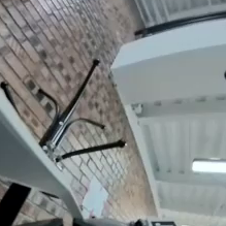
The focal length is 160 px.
camera depth of the spot at 116,60 (meters): 1.5
camera-to-spot at 150,129 distance (meters): 2.3
the spot at 143,160 or the spot at 126,57 in front: spot at 126,57
farther target (the spot at 193,116, the spot at 129,31): spot at 129,31
camera range to the spot at 173,111 (meters): 1.8
direct distance the spot at 150,129–the spot at 129,31 (meters): 1.4
